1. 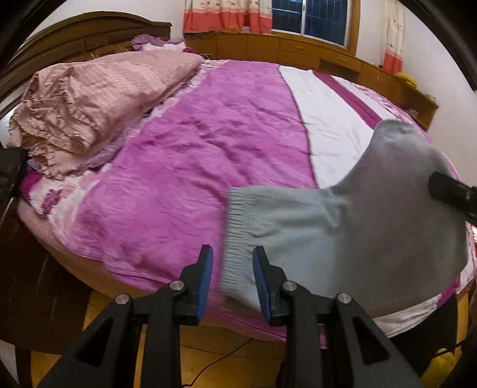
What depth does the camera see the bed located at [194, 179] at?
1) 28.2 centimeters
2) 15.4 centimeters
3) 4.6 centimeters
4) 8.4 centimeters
1) 28.2 centimeters
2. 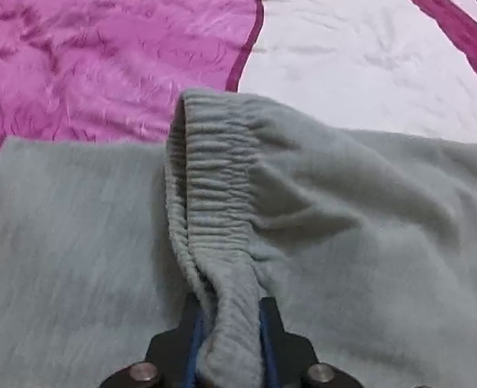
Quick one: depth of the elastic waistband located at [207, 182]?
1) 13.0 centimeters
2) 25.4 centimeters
1) 13.0 centimeters
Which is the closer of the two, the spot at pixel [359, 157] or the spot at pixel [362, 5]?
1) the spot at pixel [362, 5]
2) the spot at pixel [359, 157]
2) the spot at pixel [359, 157]
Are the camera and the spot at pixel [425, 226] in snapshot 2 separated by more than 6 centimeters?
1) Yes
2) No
1) Yes
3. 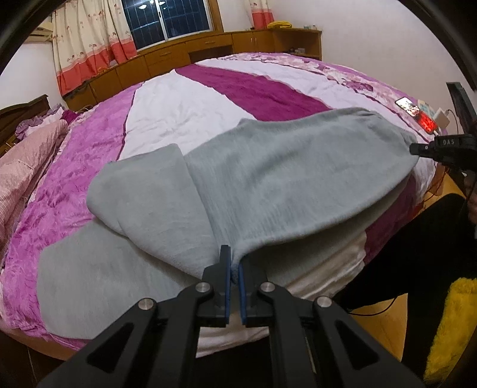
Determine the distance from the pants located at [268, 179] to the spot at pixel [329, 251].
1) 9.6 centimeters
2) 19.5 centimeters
1) 9.6 centimeters
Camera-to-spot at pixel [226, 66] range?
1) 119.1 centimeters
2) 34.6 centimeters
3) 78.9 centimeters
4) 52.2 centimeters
3) 78.9 centimeters
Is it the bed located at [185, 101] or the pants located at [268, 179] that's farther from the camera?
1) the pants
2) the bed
2) the bed
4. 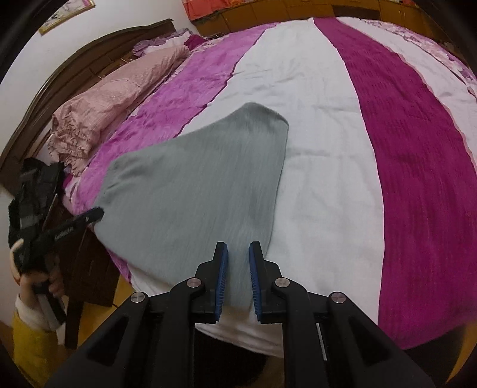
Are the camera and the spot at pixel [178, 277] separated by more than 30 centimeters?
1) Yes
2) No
2) No
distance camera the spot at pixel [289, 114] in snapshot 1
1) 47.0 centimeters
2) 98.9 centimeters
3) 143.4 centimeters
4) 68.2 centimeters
1) 47.0 centimeters
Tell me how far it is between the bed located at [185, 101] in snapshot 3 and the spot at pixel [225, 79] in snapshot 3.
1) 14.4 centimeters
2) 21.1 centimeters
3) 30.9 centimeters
2) 21.1 centimeters
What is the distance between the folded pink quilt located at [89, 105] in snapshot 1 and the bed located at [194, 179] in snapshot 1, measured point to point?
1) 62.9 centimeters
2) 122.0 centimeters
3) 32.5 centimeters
3) 32.5 centimeters
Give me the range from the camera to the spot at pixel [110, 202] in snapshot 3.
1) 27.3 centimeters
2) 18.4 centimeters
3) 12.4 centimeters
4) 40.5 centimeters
2) 18.4 centimeters
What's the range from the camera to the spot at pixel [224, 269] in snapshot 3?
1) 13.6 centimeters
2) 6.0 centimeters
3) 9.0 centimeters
3) 9.0 centimeters
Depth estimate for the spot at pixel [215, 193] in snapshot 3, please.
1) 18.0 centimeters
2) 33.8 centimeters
1) 18.0 centimeters
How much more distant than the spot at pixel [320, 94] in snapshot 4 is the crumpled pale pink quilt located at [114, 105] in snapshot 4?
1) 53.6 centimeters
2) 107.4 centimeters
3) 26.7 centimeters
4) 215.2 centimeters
3) 26.7 centimeters
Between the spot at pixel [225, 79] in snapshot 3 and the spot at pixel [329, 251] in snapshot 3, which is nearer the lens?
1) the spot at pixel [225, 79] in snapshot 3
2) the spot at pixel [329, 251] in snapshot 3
2) the spot at pixel [329, 251] in snapshot 3
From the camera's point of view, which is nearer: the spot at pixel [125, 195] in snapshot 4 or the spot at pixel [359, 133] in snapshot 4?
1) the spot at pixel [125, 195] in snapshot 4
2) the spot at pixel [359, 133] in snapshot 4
2) the spot at pixel [359, 133] in snapshot 4
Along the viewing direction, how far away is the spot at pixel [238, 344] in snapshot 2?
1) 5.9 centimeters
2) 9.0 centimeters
2) 9.0 centimeters
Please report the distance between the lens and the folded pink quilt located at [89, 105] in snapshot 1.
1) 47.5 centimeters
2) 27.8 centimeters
2) 27.8 centimeters
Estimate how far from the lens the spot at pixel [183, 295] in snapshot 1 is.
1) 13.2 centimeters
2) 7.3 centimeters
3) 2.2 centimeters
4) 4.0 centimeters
2) 7.3 centimeters
